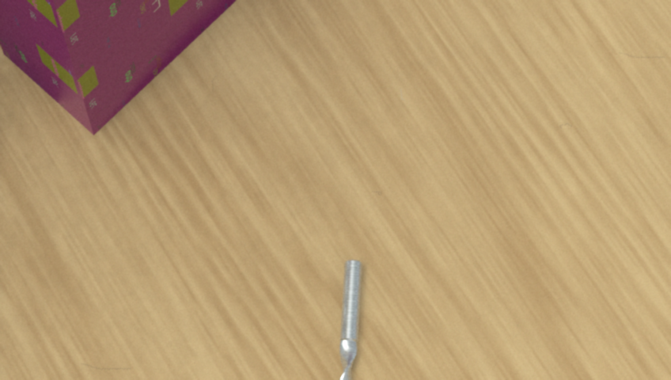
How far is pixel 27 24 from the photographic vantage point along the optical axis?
0.722 meters

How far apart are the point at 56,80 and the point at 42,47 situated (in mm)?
29

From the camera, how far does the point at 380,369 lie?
0.752 metres

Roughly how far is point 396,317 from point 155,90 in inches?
5.91

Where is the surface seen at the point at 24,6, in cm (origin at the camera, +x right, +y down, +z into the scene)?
(-12.3, -7.3, 70.1)

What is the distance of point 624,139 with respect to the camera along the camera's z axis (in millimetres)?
790

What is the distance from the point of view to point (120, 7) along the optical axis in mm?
713

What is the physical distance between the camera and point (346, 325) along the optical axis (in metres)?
0.750

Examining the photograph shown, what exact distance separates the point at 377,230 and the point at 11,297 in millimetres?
161

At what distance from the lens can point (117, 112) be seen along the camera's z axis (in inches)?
31.06

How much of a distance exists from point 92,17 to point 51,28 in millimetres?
16

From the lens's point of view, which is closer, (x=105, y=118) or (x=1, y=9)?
(x=1, y=9)

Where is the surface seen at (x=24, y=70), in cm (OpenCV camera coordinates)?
(-13.9, -5.3, 79.2)

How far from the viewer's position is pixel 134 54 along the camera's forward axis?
29.87 inches

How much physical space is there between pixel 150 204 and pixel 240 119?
2.19 inches

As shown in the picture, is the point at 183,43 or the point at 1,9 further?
the point at 183,43

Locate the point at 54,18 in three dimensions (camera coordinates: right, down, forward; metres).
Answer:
(-0.108, -0.066, 0.679)

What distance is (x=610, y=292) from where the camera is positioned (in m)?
0.765

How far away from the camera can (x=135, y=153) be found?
784 millimetres
